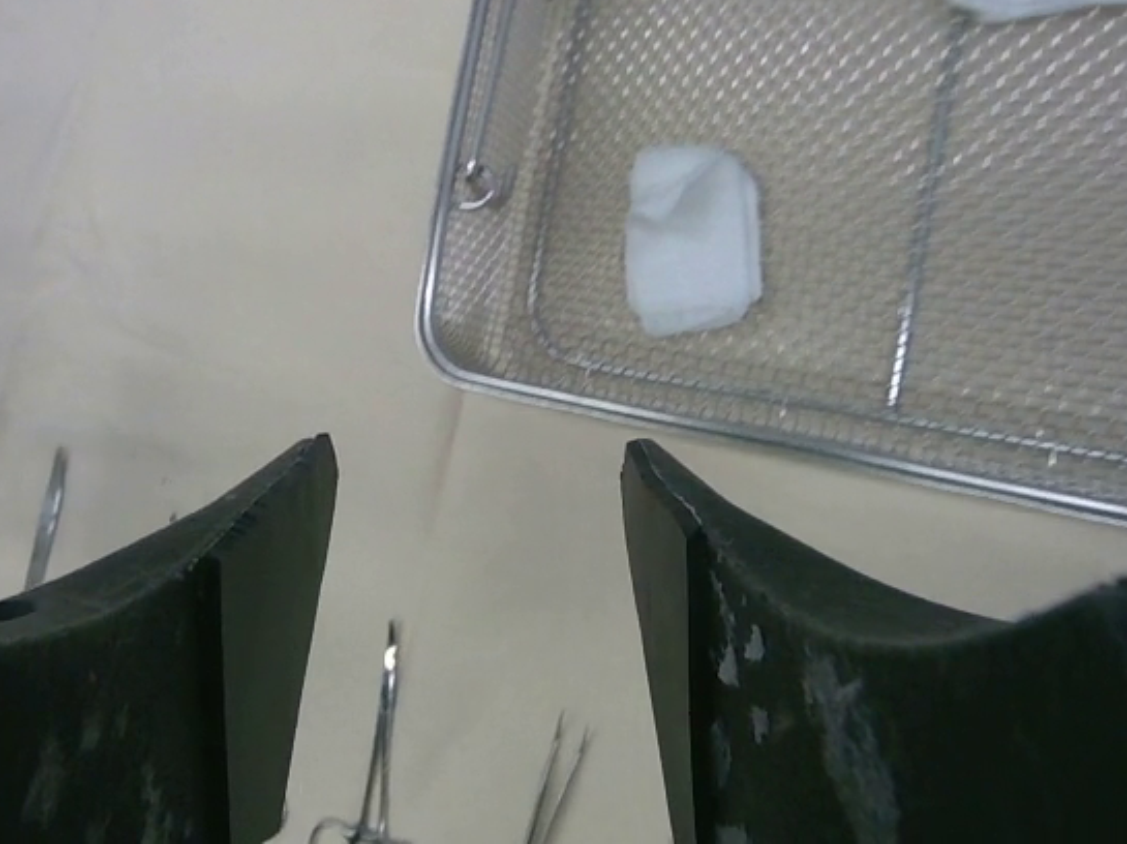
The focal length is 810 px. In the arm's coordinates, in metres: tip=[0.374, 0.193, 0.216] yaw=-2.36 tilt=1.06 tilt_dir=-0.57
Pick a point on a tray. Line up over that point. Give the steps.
Tray: at (952, 327)
Going straight down, the gripper lands at: (676, 463)
Gap right in the picture ≈ 0.104 m
Gap up in the picture ≈ 0.046 m
Picture right, in the arm's axes = (cos(yaw), sin(yaw)) = (cos(-2.36), sin(-2.36)) = (-0.710, -0.704)
Picture up, in the arm's axes = (-sin(yaw), cos(yaw)) = (0.704, -0.710)
Move = gap right × picture right + gap up × picture up = 0.104 × (-0.710, -0.704) + 0.046 × (0.704, -0.710) = (-0.041, -0.106) m
New position = tip + move = (0.374, 0.193) + (-0.041, -0.106) = (0.333, 0.087) m
Length of the move = √((-0.041)² + (-0.106)²) = 0.114 m
Lined up before the move (within 0.02 m)? 0.114 ≥ 0.02, so no
